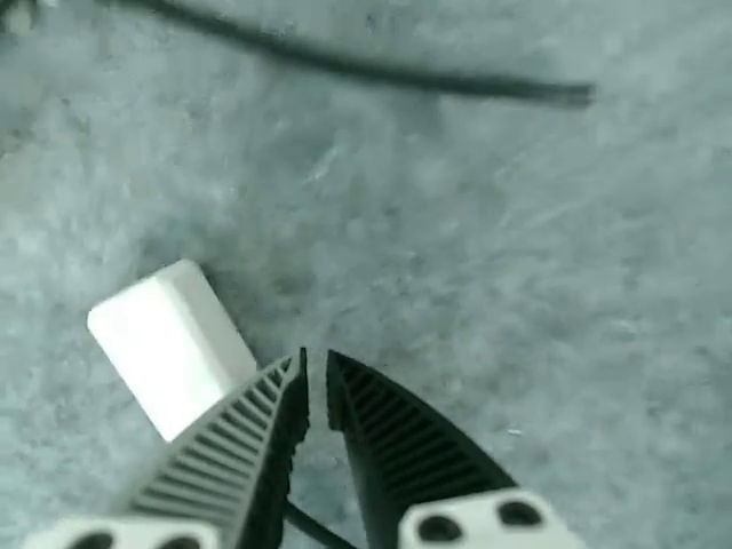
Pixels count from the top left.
The z-distance from the camera to the white block at (173, 343) is one hundred twenty-five millimetres.
Between point (29, 58) and the white block at (173, 343), the distance is eighty-four millimetres.
The z-distance from the camera to point (543, 47) is one hundred thirty-six millimetres.
The distance between the lens and point (29, 58) is one hundred thirty-four millimetres.
Point (24, 245) is at a depth of one hundred forty millimetres.
A straight line from point (527, 388) to point (15, 448) would be one hundred forty-nine millimetres long.
The scene depth at point (57, 255) is one hundred forty-one millimetres.
